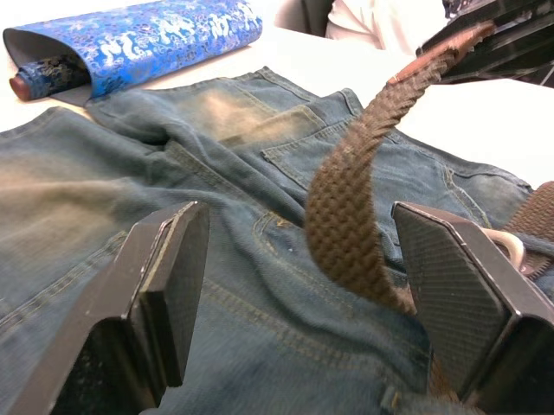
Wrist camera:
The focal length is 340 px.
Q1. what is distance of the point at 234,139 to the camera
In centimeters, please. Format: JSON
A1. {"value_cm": 34}

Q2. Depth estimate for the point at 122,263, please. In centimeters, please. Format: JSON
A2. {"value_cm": 6}

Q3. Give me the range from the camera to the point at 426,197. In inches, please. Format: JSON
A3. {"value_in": 12}

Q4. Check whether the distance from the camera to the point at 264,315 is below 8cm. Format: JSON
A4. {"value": false}

